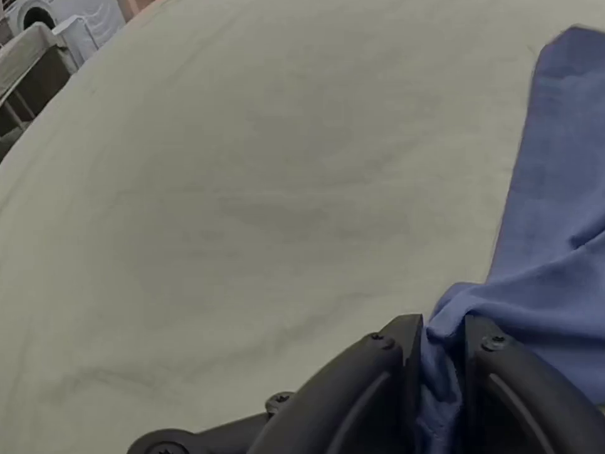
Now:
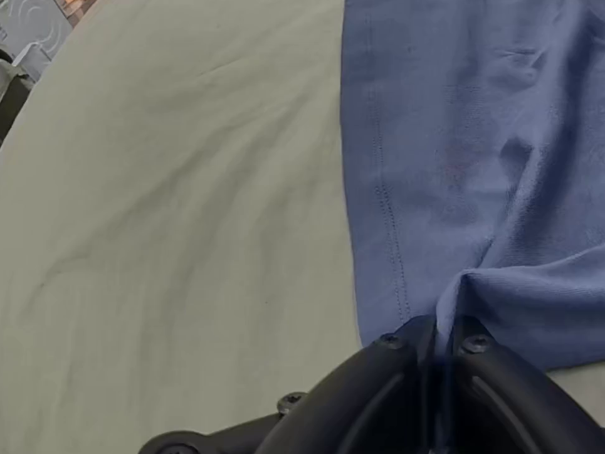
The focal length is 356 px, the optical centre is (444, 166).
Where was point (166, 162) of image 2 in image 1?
[255, 297]
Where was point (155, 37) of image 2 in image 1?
[225, 91]
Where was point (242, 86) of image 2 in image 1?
[358, 224]
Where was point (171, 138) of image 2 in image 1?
[259, 264]
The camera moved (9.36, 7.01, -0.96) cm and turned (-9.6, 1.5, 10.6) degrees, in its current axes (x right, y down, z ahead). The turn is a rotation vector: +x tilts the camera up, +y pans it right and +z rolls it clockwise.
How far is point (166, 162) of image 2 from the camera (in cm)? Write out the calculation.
Same point in image 1: (255, 297)
Lens distortion: too large to triangulate
Depth: about 20.4 cm
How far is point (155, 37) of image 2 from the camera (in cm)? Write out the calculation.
Same point in image 1: (225, 91)
Lens distortion: too large to triangulate
Depth: about 33.1 cm
